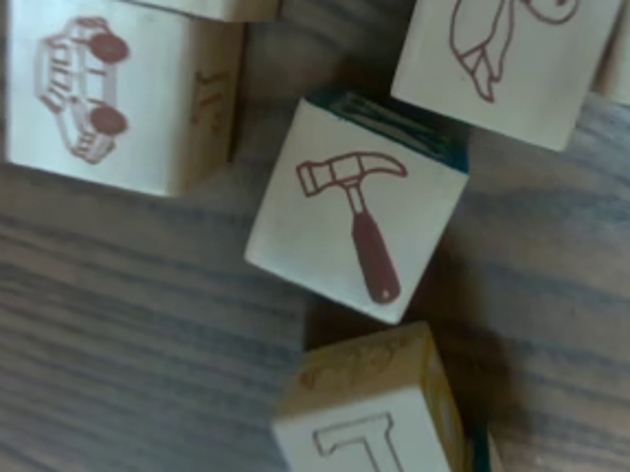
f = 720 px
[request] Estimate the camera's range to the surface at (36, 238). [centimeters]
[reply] Looks like 17.0 cm.
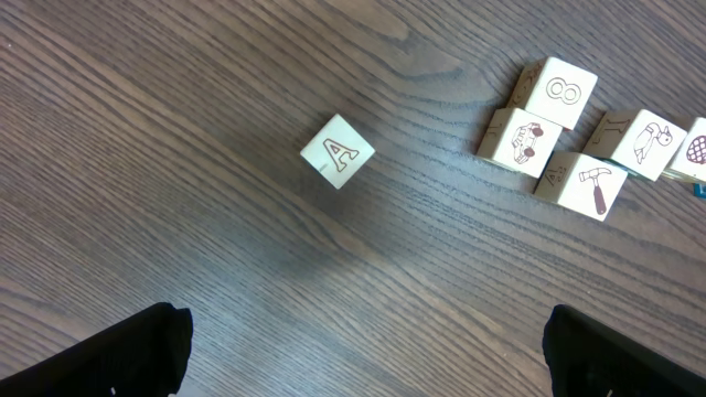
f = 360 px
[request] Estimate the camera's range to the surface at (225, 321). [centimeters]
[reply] Looks like 24.5 cm.
